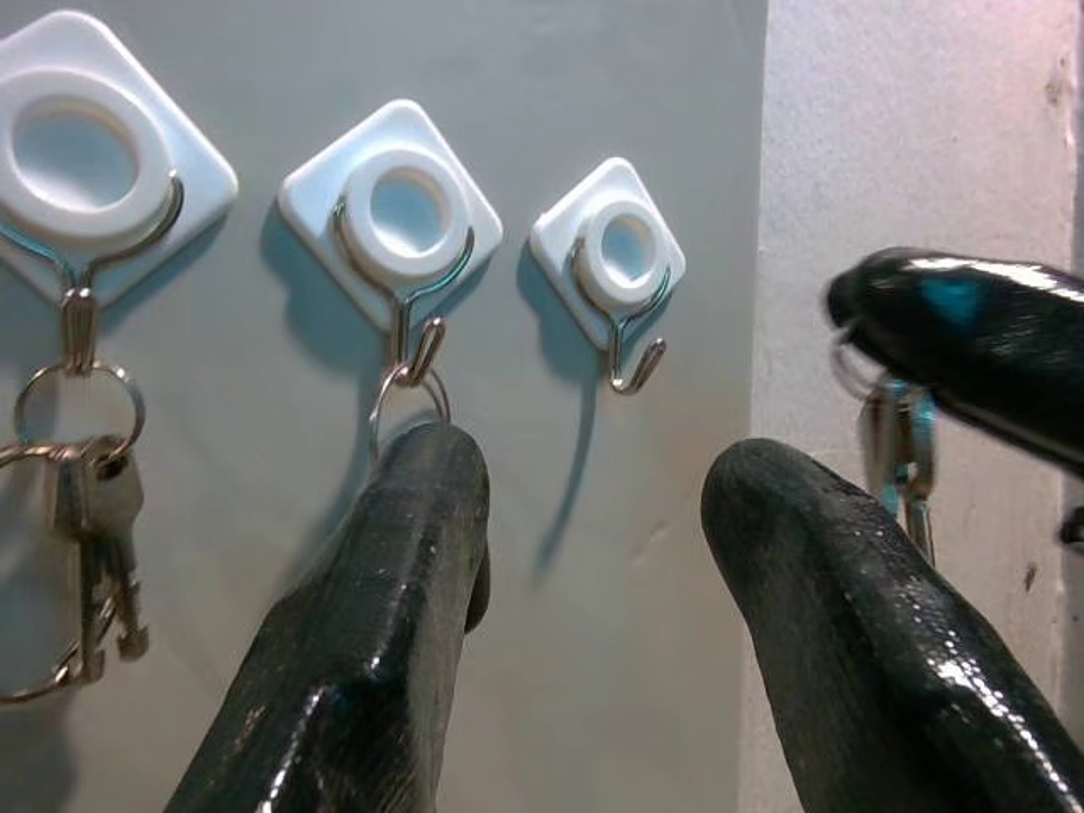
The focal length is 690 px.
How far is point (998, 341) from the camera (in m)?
0.138
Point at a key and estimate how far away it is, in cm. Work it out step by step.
Location: (114, 486)
Endpoints: (112, 435), (121, 657)
Size in pixels = √((121 − 112)² + (657 − 435)²) = 222 px
Real size ≈ 4.2 cm
Distance = focal length × real size ÷ size in pixels = 690 × 4.2 ÷ 222 = 13.1 cm
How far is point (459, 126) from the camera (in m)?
0.171
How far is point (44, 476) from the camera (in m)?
0.119
